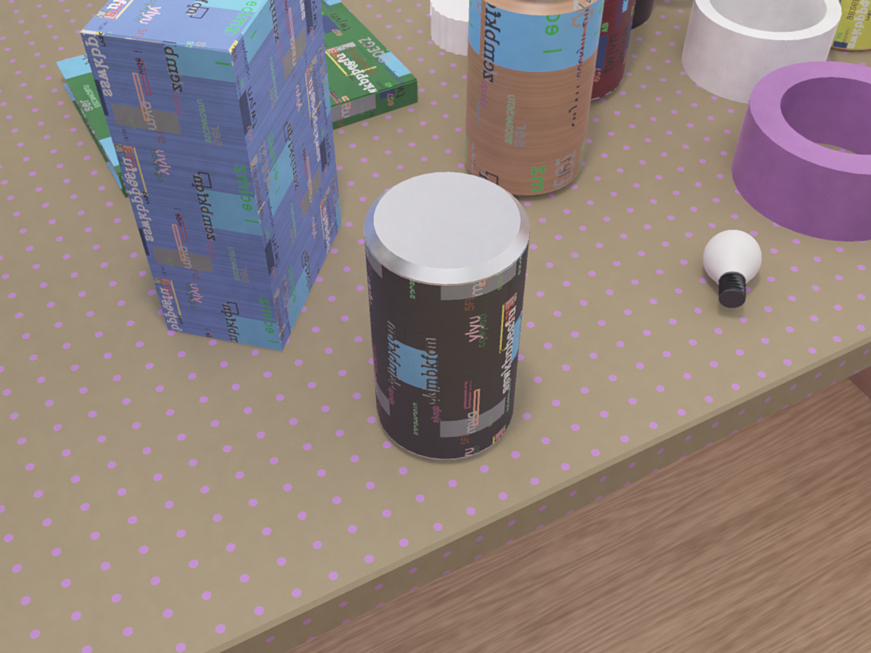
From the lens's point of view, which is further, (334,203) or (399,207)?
(334,203)

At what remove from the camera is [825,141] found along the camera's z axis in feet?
2.03

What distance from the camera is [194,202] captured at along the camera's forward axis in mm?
439

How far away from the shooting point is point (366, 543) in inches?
16.81

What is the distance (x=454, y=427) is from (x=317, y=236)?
0.15 metres

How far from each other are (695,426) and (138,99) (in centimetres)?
29.4

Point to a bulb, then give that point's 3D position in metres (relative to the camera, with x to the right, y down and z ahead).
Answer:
(732, 265), at (0.155, -0.032, 0.512)

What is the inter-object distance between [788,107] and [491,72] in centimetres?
19.6

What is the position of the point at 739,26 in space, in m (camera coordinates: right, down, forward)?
(0.194, -0.191, 0.626)

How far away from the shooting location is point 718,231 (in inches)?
22.26

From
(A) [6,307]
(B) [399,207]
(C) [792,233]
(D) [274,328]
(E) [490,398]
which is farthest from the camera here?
(C) [792,233]

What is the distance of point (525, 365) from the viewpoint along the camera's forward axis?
49.6 centimetres

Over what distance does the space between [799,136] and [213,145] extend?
12.87 inches

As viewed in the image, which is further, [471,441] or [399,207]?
[471,441]

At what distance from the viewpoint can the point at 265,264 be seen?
18.00 inches

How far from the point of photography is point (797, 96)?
59.2 centimetres

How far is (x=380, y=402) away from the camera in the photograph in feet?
1.48

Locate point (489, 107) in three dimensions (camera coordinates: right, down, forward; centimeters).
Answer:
(3.0, -12.1, 54.4)
